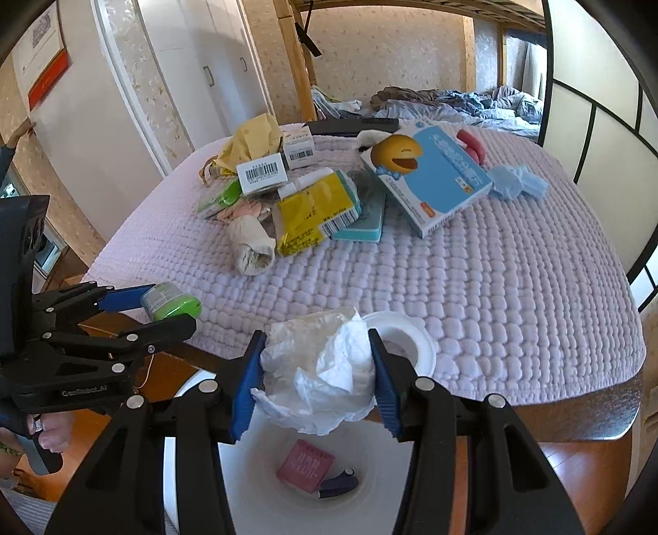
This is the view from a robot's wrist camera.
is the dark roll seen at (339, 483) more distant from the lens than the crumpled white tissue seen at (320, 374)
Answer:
yes
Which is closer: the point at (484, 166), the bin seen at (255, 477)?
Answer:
the point at (484, 166)
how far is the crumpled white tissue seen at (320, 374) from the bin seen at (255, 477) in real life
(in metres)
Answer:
0.391 m
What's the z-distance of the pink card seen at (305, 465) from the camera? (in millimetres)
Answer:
361 mm
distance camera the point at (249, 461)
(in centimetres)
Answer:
32.7 cm
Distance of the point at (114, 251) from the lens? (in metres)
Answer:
0.289 m
